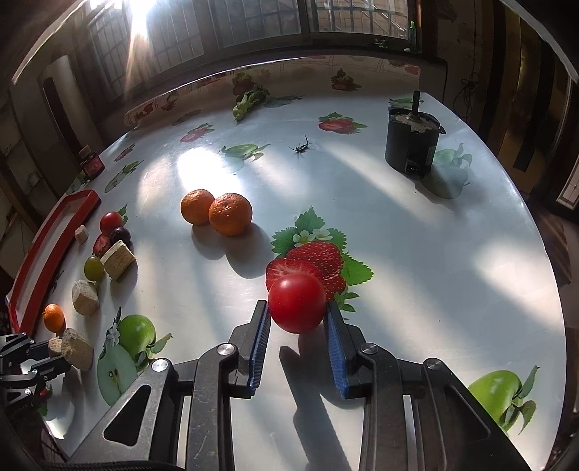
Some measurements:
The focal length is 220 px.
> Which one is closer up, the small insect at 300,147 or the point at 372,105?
the small insect at 300,147
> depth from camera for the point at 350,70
about 41.4 cm
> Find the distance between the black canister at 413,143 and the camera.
about 18.2 cm
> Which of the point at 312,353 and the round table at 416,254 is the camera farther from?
the round table at 416,254
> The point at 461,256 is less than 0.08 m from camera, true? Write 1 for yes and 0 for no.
0
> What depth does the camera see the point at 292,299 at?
about 10.7 cm
